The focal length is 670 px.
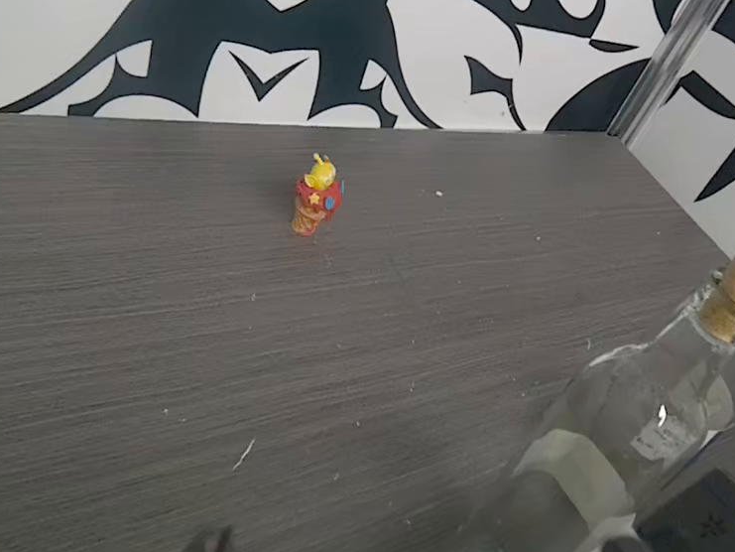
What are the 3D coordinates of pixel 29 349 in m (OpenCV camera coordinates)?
(-0.213, 0.040, 0.442)

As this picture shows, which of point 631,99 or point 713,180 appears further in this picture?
point 631,99

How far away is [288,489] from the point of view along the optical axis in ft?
1.440

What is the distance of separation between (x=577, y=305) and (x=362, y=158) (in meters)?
0.263

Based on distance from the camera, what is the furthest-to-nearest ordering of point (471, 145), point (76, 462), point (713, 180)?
point (713, 180) > point (471, 145) > point (76, 462)

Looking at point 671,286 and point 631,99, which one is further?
point 631,99

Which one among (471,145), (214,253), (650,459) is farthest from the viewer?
(471,145)

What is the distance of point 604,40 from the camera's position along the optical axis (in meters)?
0.857

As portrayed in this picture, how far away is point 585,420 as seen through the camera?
320 millimetres

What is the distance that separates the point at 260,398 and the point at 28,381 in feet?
0.469

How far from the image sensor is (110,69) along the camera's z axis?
603 mm

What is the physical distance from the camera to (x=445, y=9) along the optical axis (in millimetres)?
714

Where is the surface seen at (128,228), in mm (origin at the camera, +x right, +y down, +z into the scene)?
(-187, -38, 536)

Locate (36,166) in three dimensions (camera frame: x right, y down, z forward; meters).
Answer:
(-0.267, -0.086, 0.547)

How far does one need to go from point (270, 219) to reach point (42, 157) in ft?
0.630

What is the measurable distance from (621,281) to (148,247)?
0.482 m

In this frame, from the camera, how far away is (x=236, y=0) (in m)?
0.607

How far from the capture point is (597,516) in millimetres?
336

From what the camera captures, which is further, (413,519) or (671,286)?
(671,286)

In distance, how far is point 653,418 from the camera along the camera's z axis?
30.4 cm

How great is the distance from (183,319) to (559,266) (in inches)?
15.41

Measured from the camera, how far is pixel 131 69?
611 millimetres

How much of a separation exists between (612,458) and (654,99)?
2.559 feet
